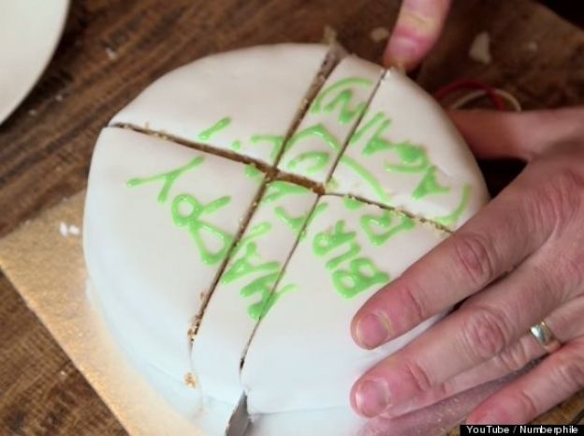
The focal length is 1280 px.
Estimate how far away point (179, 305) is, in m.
0.606
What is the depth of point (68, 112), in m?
0.752
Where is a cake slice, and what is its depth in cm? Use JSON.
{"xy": [159, 246], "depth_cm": 61.9}
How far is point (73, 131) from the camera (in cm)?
74.5
